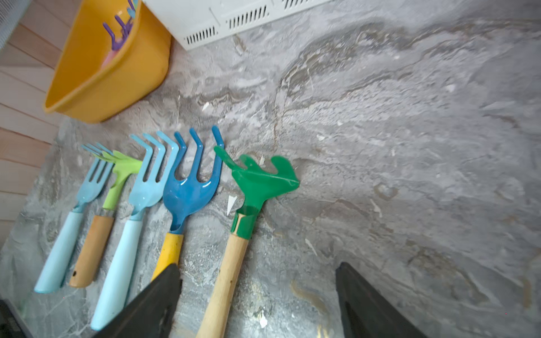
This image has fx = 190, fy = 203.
How far away along the pointing direction is the yellow storage box at pixel (91,92) from the gripper fingertips in cm?

24.5

left or right of the jaws: the yellow storage box at pixel (91,92)

left

Up or down, and how much, to bring the fingers in line with the yellow storage box at pixel (91,92) in the wrist camera picture in cm?

up 5.4

